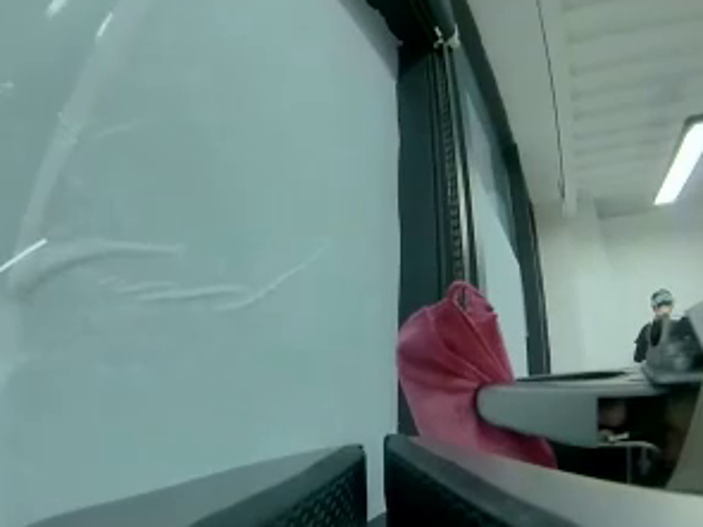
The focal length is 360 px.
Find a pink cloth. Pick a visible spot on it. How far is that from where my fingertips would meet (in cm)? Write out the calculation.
Where the fingertips would meet: at (396, 432), depth ~ 11.0 cm
Pink cloth: at (449, 344), depth ~ 21.8 cm
Forward = object depth - fingertip depth = 21.8 - 11.0 = 10.8 cm
Right of the fingertips ~ 4.0 cm
Down from the fingertips ~ -0.5 cm
Total distance = sqrt(forward**2 + right**2 + down**2) = sqrt(10.8**2 + 4.0**2 + (-0.5)**2) = 11.5 cm
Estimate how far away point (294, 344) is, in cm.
27.9
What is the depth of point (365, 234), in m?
0.409
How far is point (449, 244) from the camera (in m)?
0.461
